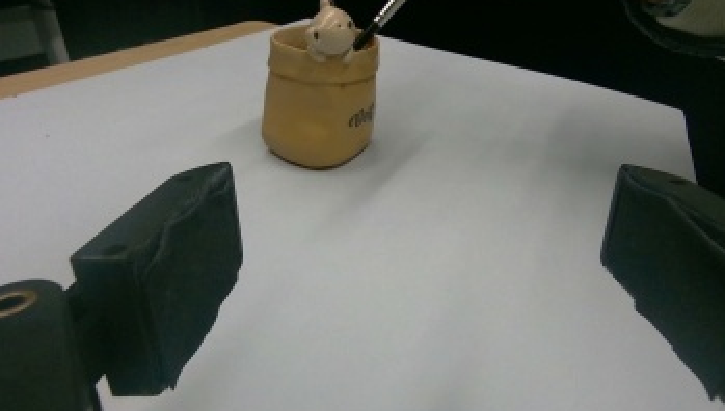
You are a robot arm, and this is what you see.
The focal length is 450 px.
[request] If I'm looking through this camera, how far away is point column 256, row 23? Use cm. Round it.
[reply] 69 cm
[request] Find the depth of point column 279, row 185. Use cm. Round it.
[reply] 30 cm
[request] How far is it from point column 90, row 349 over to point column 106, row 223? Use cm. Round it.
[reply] 21 cm
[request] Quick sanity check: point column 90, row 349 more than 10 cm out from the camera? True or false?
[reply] False
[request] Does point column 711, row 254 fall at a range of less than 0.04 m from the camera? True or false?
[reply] False
